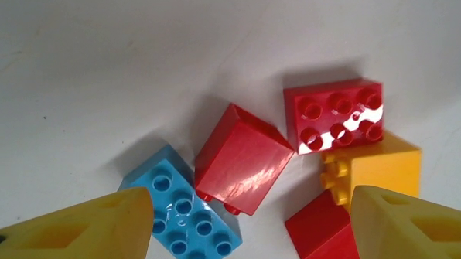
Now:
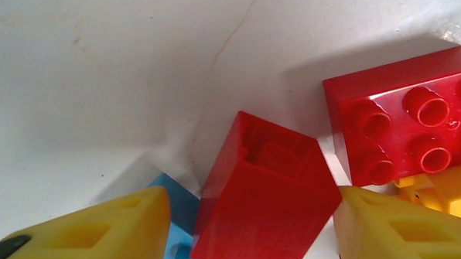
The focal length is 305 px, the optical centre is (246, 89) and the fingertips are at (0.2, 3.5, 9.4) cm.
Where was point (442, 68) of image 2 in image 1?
[350, 85]
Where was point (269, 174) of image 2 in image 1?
[254, 129]
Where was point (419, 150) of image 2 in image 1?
[336, 131]
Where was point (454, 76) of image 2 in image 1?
[356, 88]
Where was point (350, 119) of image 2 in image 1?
[298, 108]
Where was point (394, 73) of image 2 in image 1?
[324, 86]
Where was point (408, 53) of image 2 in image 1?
[333, 78]
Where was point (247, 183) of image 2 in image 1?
[240, 134]
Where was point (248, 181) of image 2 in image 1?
[241, 132]
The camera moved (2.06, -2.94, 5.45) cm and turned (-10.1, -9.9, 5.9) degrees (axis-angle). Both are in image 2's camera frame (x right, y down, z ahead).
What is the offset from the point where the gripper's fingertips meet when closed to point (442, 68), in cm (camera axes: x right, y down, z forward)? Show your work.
Match in image 1: (350, 85)
Lens distortion: small
Without the rotation = (350, 85) rotated by (10.1, 9.9, -5.9) degrees = (412, 13)
Shift in y = 13 − 68 = -55 px
Pixels from centre = 13 − 89 = -76 px
Depth = (focal length × move down − pixels from centre × move ahead) ÷ shift = (305 × (-2.94) − (-76) × 5.45) ÷ (-55) = (-896.7 − (-414.2)) ÷ (-55) = -482.5 ÷ (-55) = 8.8 cm
Right of the camera = (x − centre x) × depth ÷ focal length = (442 − 246) × 8.8 ÷ 305 = 5.7 cm
Down from the camera = (y − centre y) × depth ÷ focal length = (68 − 89) × 8.8 ÷ 305 = -0.6 cm
Offset = (right, down, depth) − fingertips = (5.7, -0.6, 8.8) − (0.2, 3.5, 9.4) = (5.5, -4.1, -0.6) cm
Between the fingers? no
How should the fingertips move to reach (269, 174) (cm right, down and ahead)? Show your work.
Match in image 1: (254, 129)
Lens distortion: small
Without the rotation = (254, 129) rotated by (10.1, 9.9, -5.9) degrees = (309, 71)
Shift in y = 71 − 174 = -103 px
Pixels from centre = 71 − 89 = -18 px
Depth = (focal length × move down − pixels from centre × move ahead) ÷ shift = (305 × (-2.94) − (-18) × 5.45) ÷ (-103) = (-896.7 − (-98.1)) ÷ (-103) = -798.6 ÷ (-103) = 7.8 cm
Right of the camera = (x − centre x) × depth ÷ focal length = (269 − 246) × 7.8 ÷ 305 = 0.6 cm
Down from the camera = (y − centre y) × depth ÷ focal length = (174 − 89) × 7.8 ÷ 305 = 2.2 cm
Offset = (right, down, depth) − fingertips = (0.6, 2.2, 7.8) − (0.2, 3.5, 9.4) = (0.4, -1.3, -1.6) cm
Between the fingers? no
